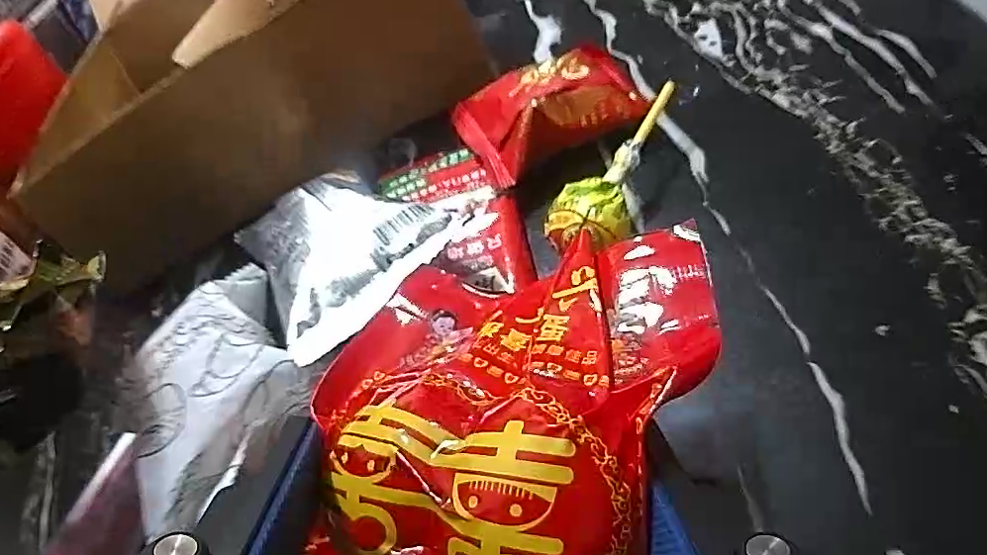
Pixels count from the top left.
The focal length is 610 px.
so where's the smaller red snack packet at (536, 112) relative to the camera? x, y, z please, in inches, axes x right, y down, z forward.

(0.9, -2.2, 8.5)

